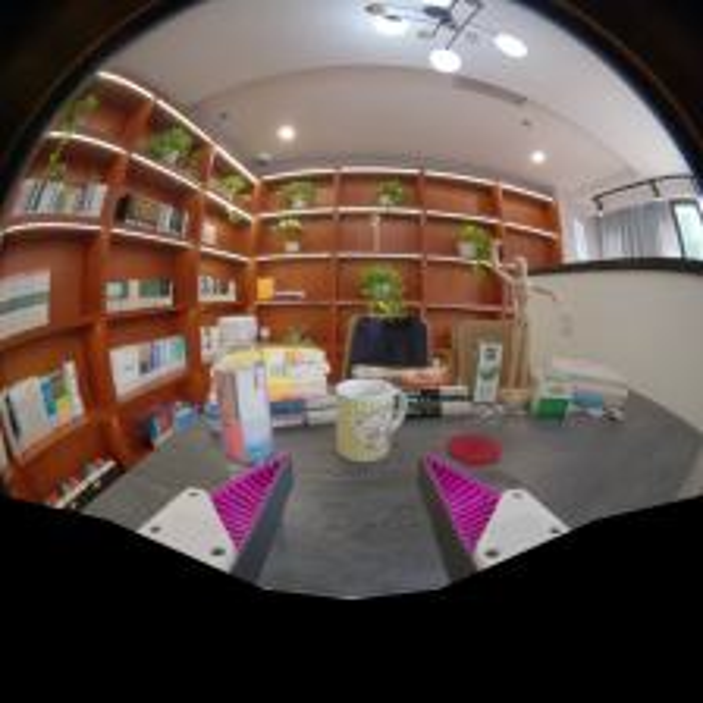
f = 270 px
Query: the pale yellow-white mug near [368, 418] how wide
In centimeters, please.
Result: about 8.1 cm
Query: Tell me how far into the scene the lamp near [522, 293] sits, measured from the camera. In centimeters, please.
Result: about 49.9 cm
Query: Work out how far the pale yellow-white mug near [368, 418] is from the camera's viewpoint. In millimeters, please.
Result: about 338 mm
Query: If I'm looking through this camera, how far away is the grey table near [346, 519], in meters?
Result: about 0.239 m
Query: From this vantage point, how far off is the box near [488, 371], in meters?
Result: about 0.540 m
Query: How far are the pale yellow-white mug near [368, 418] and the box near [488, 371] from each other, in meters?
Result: about 0.340 m
